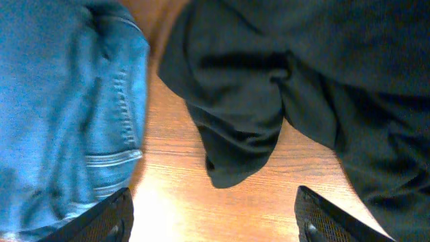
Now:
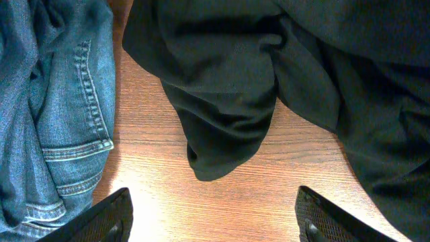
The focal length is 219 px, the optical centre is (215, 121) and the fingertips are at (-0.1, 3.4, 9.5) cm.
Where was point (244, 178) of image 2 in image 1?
[254, 187]
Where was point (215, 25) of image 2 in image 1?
[233, 61]
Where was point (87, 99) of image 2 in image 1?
[121, 114]
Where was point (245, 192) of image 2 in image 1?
[255, 200]
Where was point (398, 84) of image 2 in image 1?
[385, 110]
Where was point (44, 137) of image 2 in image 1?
[87, 146]
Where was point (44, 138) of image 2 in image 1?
[87, 146]
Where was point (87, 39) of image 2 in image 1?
[126, 66]
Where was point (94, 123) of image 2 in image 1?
[126, 135]
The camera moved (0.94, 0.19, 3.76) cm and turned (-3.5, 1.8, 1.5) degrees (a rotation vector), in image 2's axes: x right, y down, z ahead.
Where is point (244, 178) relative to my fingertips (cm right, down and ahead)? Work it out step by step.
In image 1: (254, 187)
Lens distortion: small
Without the rotation = (254, 187) rotated by (3.5, -1.8, -1.5) degrees = (248, 171)
Shift in y = 171 − 178 = -7 px, too small to triangulate
Depth by eye ≈ 23.3 cm
Right of the camera = (x − centre x) × depth ÷ focal length = (244 − 215) × 23.3 ÷ 219 = 3.1 cm
Down from the camera = (y − centre y) × depth ÷ focal length = (178 − 121) × 23.3 ÷ 219 = 6.1 cm
From the fingertips = (right, down, depth) − fingertips = (3.1, 6.1, 23.3) − (-0.1, 3.4, 9.5) = (3.2, 2.7, 13.8) cm
If I closed now, would that point be between the fingertips? no
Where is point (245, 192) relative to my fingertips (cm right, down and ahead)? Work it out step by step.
In image 1: (255, 200)
Lens distortion: small
Without the rotation = (255, 200) rotated by (3.5, -1.8, -1.5) degrees = (249, 184)
Shift in y = 184 − 192 = -8 px, too small to triangulate
Depth by eye ≈ 23.5 cm
Right of the camera = (x − centre x) × depth ÷ focal length = (245 − 215) × 23.5 ÷ 219 = 3.2 cm
Down from the camera = (y − centre y) × depth ÷ focal length = (192 − 121) × 23.5 ÷ 219 = 7.6 cm
From the fingertips = (right, down, depth) − fingertips = (3.2, 7.6, 23.5) − (-0.1, 3.4, 9.5) = (3.3, 4.2, 14.0) cm
If I closed now, would that point be between the fingertips? no
